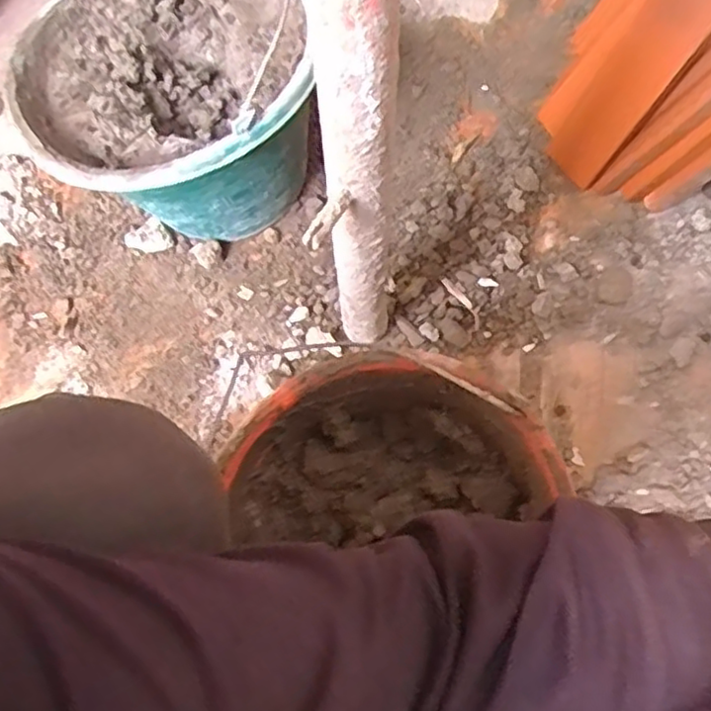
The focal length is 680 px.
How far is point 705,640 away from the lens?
0.192 m

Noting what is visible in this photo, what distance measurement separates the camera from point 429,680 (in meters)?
0.189

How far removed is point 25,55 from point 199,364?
0.320 meters

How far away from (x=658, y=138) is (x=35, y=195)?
2.145ft

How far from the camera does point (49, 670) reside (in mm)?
149

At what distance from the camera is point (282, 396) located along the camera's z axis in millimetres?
462

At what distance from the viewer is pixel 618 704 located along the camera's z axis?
20.1 cm

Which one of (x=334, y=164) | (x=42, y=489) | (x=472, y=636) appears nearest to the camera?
(x=472, y=636)

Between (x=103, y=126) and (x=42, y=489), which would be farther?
(x=103, y=126)

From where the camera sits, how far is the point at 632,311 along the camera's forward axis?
64.4 cm

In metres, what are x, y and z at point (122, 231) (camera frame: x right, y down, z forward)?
(-0.247, -0.132, 0.740)

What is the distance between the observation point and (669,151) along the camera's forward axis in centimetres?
63.1

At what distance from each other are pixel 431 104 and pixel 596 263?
0.856 ft

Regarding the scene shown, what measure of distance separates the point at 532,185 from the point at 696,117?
0.551 feet

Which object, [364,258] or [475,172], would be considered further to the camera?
[475,172]

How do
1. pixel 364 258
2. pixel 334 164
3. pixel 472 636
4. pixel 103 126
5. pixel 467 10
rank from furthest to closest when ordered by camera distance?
pixel 467 10 → pixel 103 126 → pixel 364 258 → pixel 334 164 → pixel 472 636

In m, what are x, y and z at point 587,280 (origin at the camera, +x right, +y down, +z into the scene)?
(0.233, -0.075, 0.665)

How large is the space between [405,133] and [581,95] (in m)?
0.189

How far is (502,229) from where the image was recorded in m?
0.688

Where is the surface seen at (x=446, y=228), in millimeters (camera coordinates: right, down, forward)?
(95, -131, 698)

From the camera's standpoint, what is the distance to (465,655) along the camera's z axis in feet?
0.629

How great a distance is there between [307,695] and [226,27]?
0.639 m

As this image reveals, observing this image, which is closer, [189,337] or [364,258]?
[364,258]
